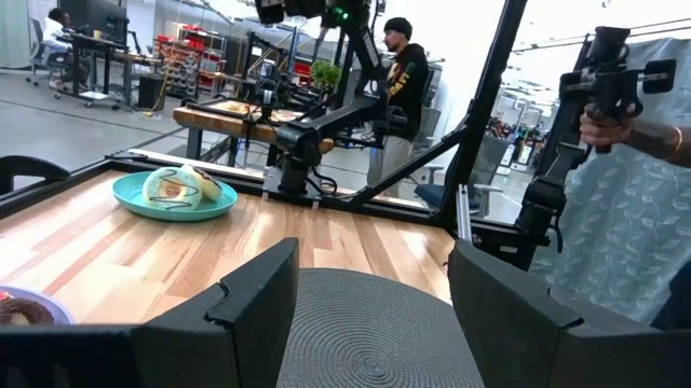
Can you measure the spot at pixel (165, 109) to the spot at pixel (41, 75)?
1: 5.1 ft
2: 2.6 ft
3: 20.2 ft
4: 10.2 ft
1
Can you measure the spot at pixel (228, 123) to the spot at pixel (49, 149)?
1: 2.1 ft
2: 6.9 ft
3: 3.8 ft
2
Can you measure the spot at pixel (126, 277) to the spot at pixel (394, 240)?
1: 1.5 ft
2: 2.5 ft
1
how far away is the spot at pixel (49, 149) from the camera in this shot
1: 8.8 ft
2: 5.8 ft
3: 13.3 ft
1
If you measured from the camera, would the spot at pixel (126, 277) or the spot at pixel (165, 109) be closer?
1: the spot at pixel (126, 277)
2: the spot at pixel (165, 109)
1
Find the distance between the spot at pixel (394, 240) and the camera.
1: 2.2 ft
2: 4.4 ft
1
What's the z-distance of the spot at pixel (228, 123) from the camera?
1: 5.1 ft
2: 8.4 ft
1
